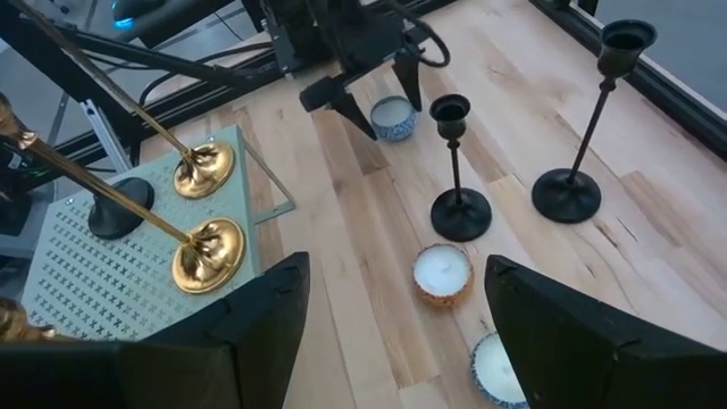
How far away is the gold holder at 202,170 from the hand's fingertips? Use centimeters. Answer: 29.0 centimeters
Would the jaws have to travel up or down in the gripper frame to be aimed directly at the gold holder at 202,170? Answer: down
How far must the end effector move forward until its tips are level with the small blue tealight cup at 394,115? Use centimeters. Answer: 41.0 centimeters
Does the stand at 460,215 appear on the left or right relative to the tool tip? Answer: right
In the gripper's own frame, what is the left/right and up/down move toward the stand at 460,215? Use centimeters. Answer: right by 9.7 centimeters; down by 9.9 centimeters
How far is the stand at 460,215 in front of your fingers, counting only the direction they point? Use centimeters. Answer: 28.7 centimeters
